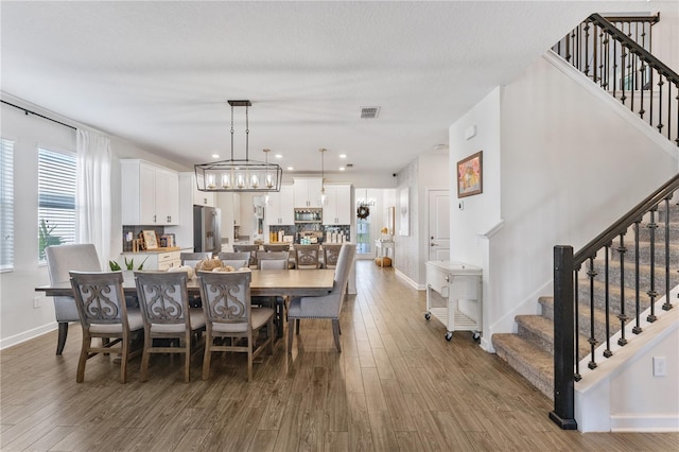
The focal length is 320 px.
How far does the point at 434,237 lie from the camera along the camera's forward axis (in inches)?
264

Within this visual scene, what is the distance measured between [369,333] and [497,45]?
3.22 meters

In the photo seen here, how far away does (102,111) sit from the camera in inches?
159

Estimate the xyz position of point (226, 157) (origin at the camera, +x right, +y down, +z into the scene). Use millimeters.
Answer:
(-2334, -1414, 6695)

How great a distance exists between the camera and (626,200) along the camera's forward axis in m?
3.36

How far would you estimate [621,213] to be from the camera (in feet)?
11.0

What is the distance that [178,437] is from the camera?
2045 mm

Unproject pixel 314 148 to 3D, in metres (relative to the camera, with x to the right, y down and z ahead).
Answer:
(-0.46, -1.43, 5.93)

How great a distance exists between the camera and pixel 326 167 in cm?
782

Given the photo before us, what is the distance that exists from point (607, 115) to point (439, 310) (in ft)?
9.40

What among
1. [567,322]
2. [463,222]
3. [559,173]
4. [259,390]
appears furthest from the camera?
[463,222]

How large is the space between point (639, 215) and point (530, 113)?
5.47ft

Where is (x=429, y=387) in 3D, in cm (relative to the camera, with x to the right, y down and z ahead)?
(73, 133, 265)

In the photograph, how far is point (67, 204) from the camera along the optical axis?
448cm

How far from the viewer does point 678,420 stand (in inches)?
82.3

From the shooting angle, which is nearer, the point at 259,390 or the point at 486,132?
the point at 259,390

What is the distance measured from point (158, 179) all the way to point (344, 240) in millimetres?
4383

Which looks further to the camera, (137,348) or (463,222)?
(463,222)

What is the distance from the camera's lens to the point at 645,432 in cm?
207

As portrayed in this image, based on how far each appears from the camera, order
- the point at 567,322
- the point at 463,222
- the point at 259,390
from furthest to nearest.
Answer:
the point at 463,222 > the point at 259,390 > the point at 567,322

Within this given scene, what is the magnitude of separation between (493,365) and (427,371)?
0.68 meters

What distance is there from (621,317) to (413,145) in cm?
431

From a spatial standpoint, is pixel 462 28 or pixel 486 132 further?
pixel 486 132
